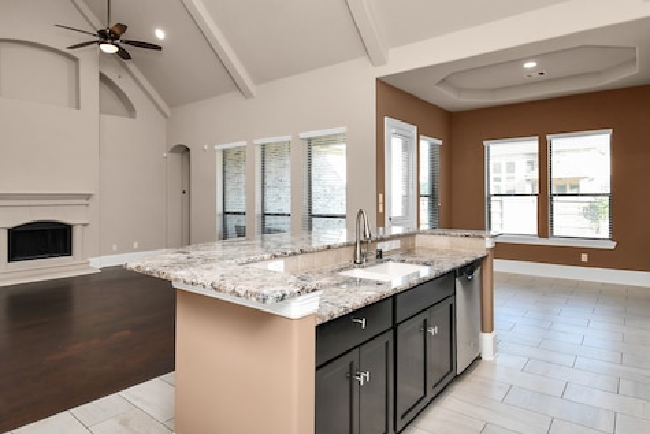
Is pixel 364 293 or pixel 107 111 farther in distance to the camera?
pixel 107 111

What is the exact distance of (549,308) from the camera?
4.89 metres

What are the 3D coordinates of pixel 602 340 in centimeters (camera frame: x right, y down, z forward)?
(253, 111, 389)

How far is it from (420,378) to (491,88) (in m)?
5.58

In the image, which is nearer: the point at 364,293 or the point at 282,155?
the point at 364,293

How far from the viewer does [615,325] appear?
4.30 meters

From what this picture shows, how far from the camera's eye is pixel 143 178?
319 inches

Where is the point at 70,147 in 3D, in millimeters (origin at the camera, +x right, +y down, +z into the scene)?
(-4371, -1205, 6747)

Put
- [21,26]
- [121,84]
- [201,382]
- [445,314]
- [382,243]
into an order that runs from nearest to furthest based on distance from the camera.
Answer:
[201,382] → [445,314] → [382,243] → [21,26] → [121,84]

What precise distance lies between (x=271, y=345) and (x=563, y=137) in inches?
255

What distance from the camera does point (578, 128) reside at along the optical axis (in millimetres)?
6260

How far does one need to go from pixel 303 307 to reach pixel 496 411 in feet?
6.01

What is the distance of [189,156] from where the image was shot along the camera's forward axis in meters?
8.52

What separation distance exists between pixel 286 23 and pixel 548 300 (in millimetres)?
4856

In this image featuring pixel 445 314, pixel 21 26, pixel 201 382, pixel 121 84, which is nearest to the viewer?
pixel 201 382

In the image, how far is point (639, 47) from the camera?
4347 millimetres

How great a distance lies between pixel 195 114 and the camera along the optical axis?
25.3ft

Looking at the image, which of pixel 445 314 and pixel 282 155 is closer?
pixel 445 314

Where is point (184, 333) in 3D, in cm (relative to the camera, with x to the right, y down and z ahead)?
(-67, 54, 193)

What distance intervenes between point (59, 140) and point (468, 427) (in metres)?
7.19

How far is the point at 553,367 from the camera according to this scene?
329cm

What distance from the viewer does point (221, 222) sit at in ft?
25.0

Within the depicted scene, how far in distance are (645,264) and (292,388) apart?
6.39 meters
